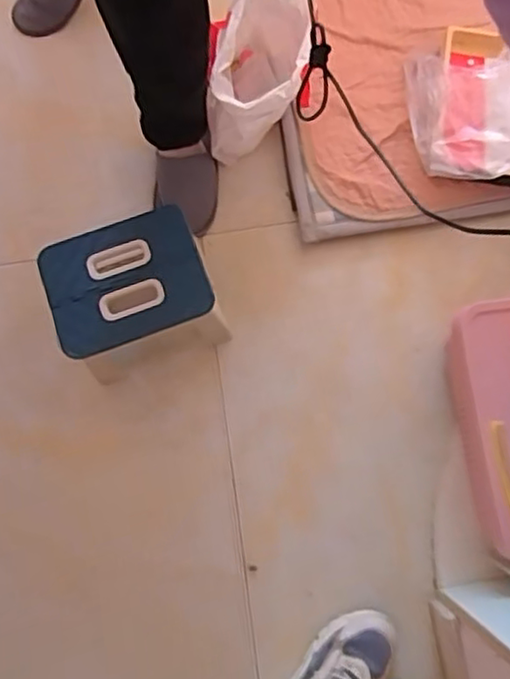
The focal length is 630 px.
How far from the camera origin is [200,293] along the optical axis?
3.079ft

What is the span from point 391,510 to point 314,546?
138mm

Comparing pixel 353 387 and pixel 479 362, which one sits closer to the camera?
pixel 479 362

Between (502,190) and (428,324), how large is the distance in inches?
12.22

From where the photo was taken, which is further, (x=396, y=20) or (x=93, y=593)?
(x=396, y=20)

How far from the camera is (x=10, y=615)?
1.125 metres

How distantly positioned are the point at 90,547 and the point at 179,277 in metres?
0.475

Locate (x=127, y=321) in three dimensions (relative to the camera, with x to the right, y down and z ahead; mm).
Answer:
(-186, -28, 939)

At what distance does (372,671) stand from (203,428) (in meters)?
0.444

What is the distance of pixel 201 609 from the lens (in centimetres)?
102.3

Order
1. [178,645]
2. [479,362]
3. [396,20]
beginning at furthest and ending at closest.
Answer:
1. [396,20]
2. [178,645]
3. [479,362]

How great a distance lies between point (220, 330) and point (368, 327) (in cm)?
26.3

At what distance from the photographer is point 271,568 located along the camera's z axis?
1028 millimetres

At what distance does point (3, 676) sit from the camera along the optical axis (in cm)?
110.0

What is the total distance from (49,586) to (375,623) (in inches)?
21.56

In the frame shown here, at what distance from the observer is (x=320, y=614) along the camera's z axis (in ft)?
3.299

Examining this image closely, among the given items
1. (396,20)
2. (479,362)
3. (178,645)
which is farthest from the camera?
(396,20)

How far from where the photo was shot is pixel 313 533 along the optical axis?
104.3 cm

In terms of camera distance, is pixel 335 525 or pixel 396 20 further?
pixel 396 20

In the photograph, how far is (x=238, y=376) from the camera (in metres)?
1.119

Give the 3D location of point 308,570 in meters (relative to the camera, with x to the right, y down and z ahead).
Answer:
(0.087, 0.361, 1.026)

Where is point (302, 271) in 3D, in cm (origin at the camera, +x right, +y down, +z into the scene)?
(8.8, -12.5, 114.3)

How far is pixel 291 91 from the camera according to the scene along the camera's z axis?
1.017 meters
